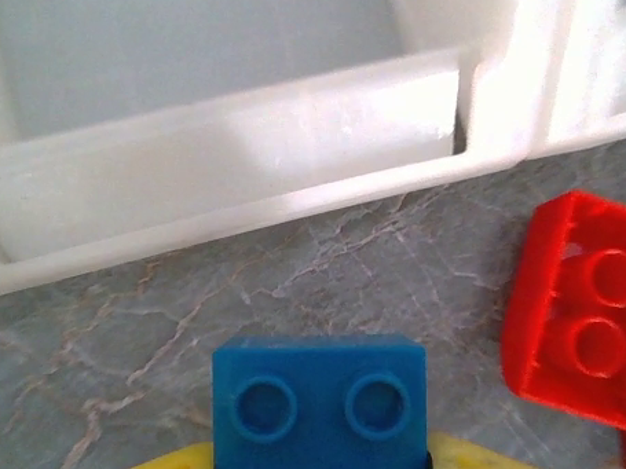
Camera distance of the blue brick at (318, 417)?
(1) 35 mm
(2) 77 mm
=> 2
Camera distance of the spot at (421, 129)?
(1) 46 mm
(2) 104 mm
(3) 69 mm
=> 2
Camera distance of the spot at (209, 194)?
(1) 182 mm
(2) 102 mm
=> 2
